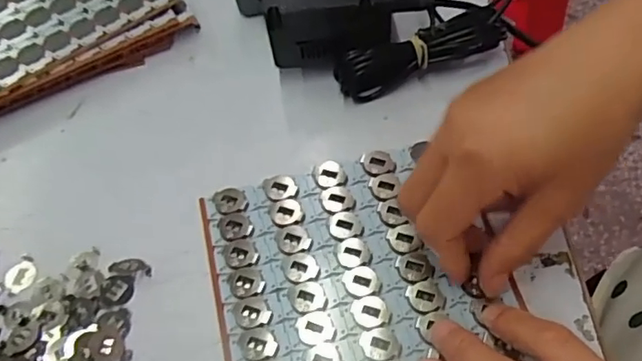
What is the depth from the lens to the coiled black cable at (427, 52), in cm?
35.4
